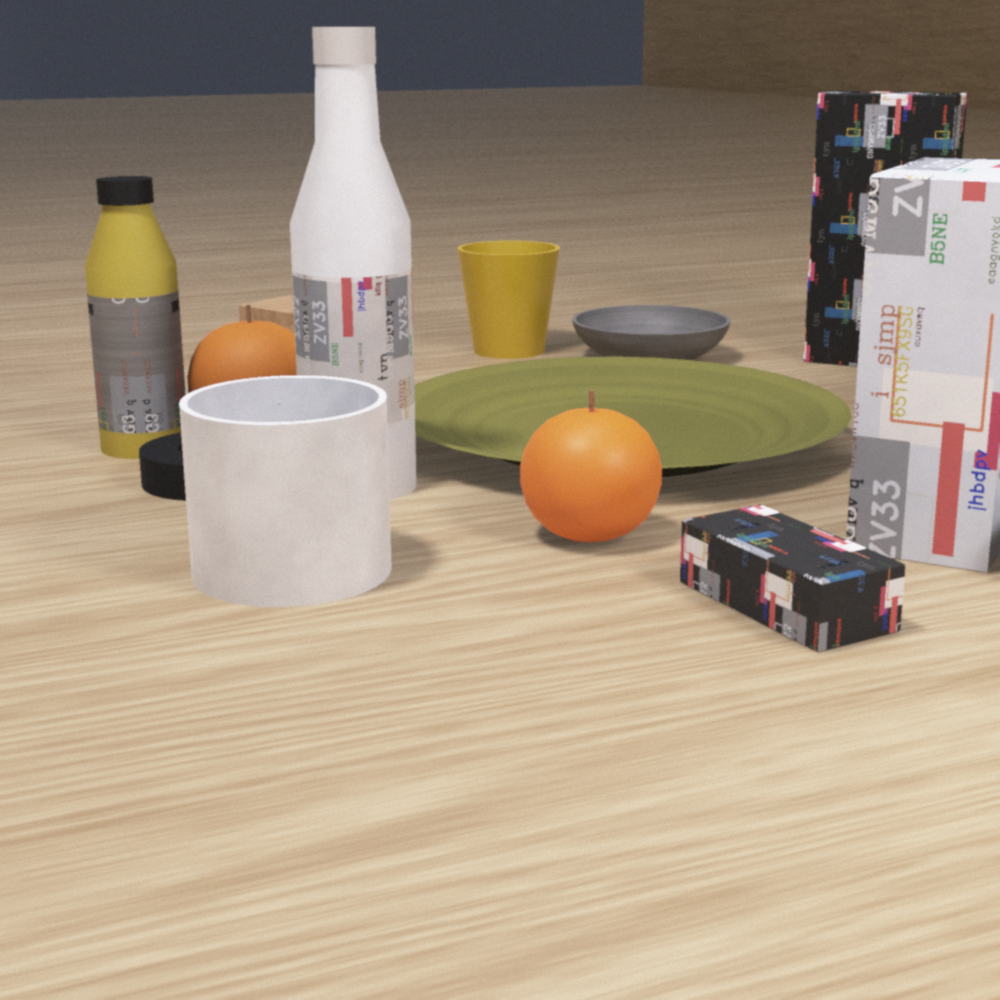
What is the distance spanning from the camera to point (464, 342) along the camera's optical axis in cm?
115.9

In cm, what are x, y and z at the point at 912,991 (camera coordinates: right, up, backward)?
(10.4, -12.4, -38.3)

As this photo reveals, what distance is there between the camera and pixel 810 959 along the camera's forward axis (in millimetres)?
396

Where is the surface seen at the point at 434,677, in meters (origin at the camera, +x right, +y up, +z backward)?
(-0.024, -0.066, -0.568)

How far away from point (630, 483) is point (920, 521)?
5.11 inches

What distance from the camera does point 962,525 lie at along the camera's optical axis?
669mm

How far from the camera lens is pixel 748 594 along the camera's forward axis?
0.62 metres

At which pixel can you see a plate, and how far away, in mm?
(640, 390), 969 mm

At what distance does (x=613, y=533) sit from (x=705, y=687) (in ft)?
0.49

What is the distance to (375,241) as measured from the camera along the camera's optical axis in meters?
0.74

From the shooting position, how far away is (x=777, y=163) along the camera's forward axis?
8.485ft

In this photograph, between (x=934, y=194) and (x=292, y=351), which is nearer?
(x=934, y=194)

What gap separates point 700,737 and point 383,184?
346 millimetres

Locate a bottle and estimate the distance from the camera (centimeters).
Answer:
(355, 247), 73.5 centimeters

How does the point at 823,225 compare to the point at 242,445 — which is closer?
the point at 242,445

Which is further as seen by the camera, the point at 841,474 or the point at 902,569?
the point at 841,474

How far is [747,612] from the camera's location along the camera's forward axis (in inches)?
24.48

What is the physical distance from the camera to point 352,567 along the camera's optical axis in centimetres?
64.4

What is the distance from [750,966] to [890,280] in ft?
1.16
